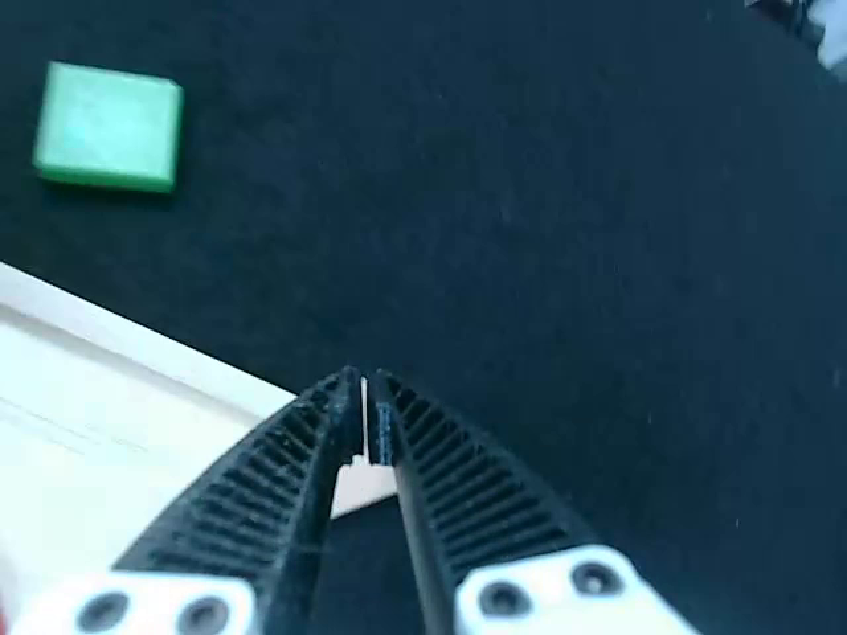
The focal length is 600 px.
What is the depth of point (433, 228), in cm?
21.6
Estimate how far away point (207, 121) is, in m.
0.201
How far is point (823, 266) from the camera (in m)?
0.272
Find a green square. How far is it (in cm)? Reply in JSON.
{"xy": [107, 126], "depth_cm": 18.0}
